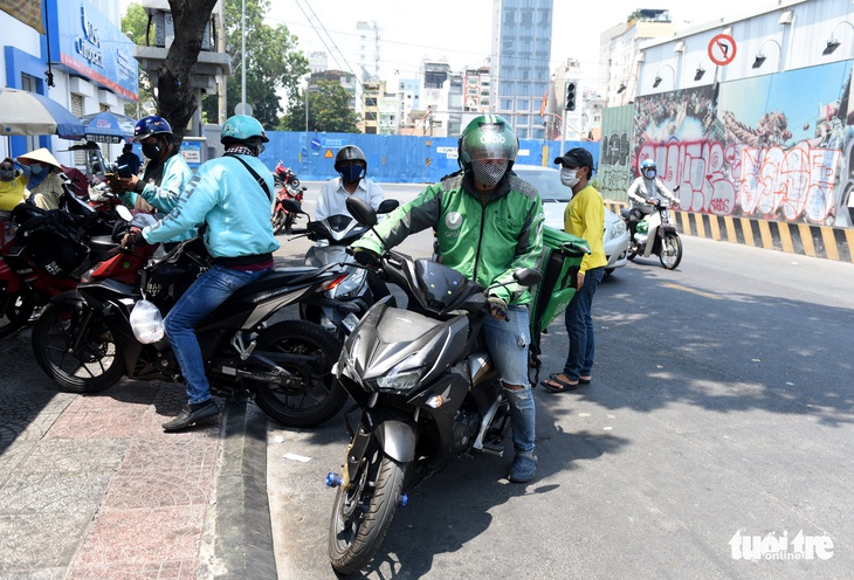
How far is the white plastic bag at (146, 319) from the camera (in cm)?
464.8
